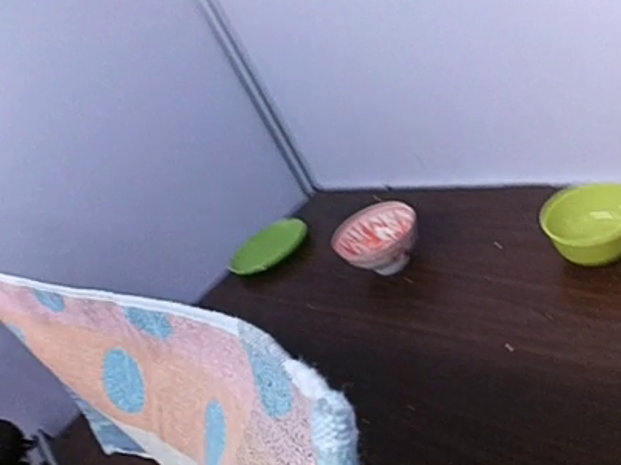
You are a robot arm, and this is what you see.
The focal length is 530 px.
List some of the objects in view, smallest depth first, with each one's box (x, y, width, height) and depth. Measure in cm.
1. pink patterned bowl: [332, 201, 85, 74], 73.6 cm
2. green plate: [229, 219, 78, 56], 91.3 cm

